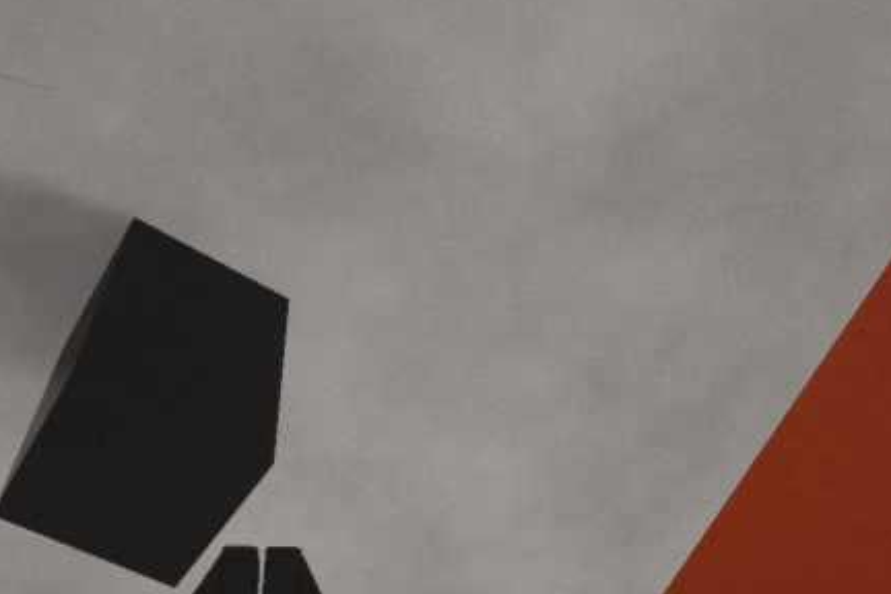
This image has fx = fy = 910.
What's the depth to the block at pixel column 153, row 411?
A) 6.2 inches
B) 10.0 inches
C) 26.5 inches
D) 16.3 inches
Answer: A)
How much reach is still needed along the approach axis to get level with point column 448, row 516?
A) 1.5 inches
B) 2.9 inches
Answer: B)
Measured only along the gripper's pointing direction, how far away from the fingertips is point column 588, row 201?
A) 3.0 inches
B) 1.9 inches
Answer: A)
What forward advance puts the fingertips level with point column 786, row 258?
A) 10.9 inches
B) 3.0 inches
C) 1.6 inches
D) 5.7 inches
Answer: B)
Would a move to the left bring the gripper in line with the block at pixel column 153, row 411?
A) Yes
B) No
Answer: A)
